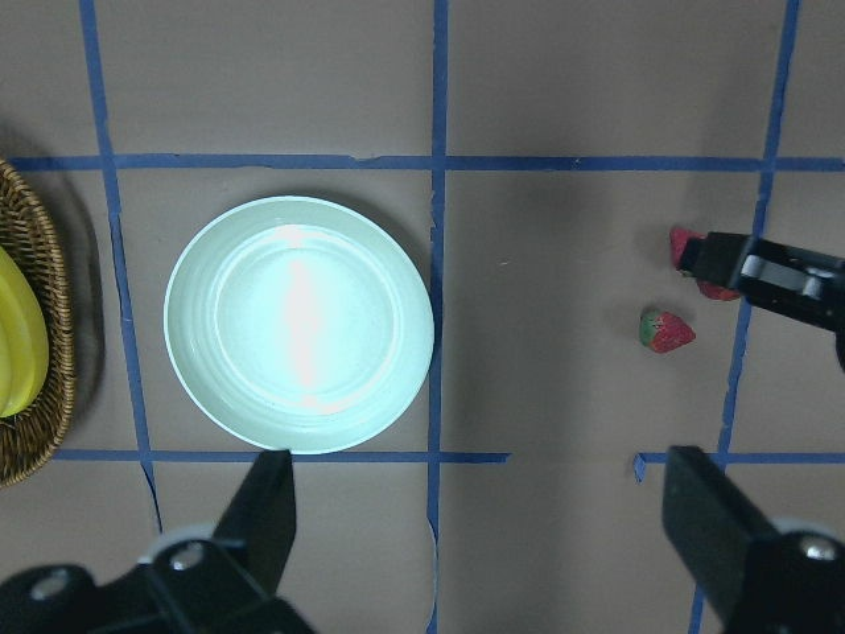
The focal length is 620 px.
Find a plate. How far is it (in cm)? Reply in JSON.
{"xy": [300, 324], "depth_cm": 47.0}
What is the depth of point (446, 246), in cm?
46.0
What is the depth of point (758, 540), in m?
0.11
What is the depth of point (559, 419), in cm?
50.0
